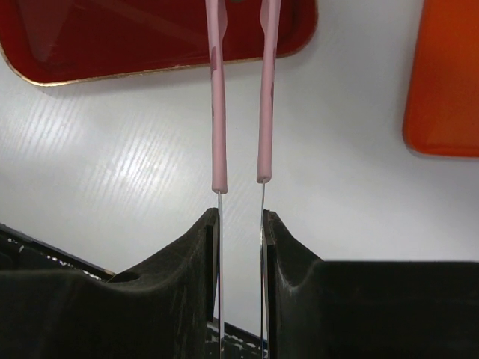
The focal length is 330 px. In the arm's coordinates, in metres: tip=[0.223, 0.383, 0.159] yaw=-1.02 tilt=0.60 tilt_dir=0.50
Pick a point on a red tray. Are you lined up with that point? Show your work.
Red tray: at (70, 40)
Spot straight below the gripper: (244, 154)
Error right in the picture ≈ -0.138 m
Error up in the picture ≈ 0.095 m
Picture right, in the arm's axes = (cos(yaw), sin(yaw)) = (cos(-1.02), sin(-1.02)) = (0.523, -0.852)
Picture up, in the arm's axes = (-sin(yaw), cos(yaw)) = (0.852, 0.523)
Move = error right * picture right + error up * picture up = -0.138 * (0.523, -0.852) + 0.095 * (0.852, 0.523) = (0.009, 0.167) m
New position = tip + move = (0.223, 0.383) + (0.009, 0.167) = (0.232, 0.550) m
Length of the move = sqrt(0.009^2 + 0.167^2) = 0.167 m
Lined up (within 0.02 m)? 0.167 >= 0.02, so no
